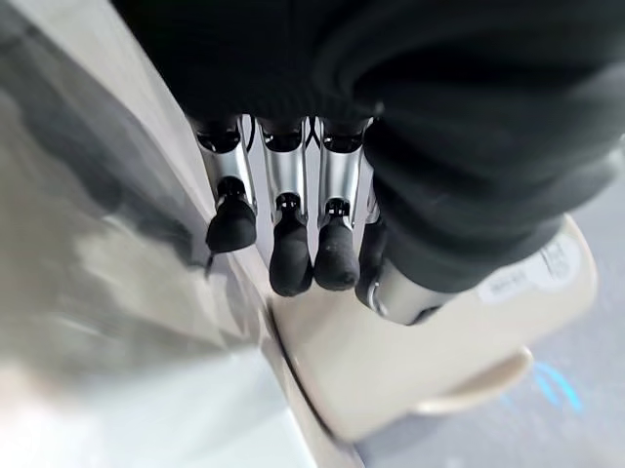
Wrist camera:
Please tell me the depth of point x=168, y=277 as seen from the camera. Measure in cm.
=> Estimated at 9.3 centimetres.
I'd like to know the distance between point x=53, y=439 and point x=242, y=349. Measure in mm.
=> Looks like 90 millimetres.
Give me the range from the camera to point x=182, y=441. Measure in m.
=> That's 0.069 metres.
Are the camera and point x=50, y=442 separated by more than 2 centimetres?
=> Yes
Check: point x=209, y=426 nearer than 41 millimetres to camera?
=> No
